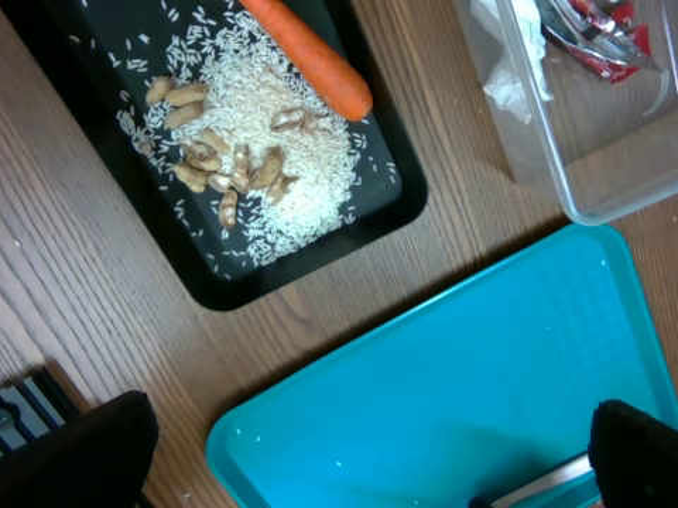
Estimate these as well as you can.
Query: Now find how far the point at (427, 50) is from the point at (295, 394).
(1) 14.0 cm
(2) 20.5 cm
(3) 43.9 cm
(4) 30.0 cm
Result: 4
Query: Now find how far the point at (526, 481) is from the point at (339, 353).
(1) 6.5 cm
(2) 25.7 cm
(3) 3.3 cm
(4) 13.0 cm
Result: 2
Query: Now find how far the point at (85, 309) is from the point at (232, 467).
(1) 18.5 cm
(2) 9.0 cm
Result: 1
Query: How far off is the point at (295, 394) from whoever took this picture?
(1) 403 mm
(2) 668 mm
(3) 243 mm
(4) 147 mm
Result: 1
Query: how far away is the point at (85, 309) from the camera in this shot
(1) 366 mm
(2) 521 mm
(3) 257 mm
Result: 1
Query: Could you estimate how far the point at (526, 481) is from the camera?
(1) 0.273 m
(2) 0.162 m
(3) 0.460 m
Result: 3
